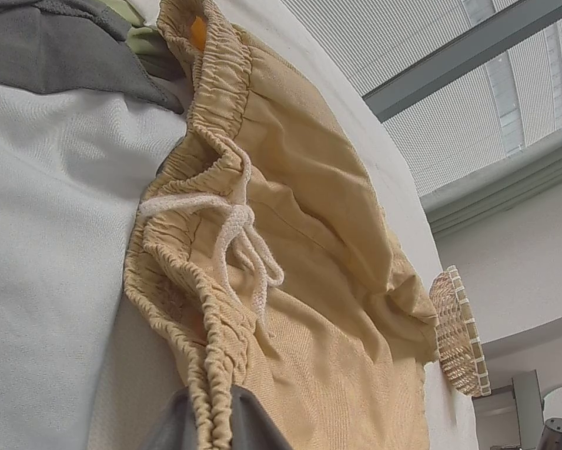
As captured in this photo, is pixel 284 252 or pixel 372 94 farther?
pixel 372 94

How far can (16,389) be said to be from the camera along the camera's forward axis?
6.0cm

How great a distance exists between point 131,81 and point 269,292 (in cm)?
13.5

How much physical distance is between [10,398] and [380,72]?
1.595 m

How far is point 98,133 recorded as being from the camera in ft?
0.359

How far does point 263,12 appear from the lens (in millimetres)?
523

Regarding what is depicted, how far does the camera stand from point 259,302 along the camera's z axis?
15.2 cm

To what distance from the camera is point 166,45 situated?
0.203 metres

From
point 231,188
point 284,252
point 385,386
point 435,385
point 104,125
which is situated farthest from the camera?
point 435,385

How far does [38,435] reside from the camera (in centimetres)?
6.1

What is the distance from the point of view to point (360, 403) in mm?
241

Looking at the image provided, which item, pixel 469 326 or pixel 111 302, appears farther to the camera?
pixel 469 326

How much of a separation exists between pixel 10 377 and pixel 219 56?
172mm

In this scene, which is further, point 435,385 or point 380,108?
point 380,108

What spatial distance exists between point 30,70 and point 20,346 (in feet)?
0.335

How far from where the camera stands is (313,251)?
223 mm

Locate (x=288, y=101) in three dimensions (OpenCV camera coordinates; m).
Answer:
(0.006, -0.071, 0.171)

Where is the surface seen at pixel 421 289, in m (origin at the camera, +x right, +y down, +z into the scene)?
(0.150, 0.066, 0.314)

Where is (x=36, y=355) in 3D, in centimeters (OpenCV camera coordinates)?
(-7.3, 4.1, 6.9)

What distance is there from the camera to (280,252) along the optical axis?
206mm

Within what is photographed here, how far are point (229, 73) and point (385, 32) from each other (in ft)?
4.458

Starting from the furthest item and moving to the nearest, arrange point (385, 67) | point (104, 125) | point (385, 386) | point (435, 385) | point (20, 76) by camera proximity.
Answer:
point (385, 67), point (435, 385), point (385, 386), point (104, 125), point (20, 76)

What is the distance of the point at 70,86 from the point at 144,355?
0.118 metres
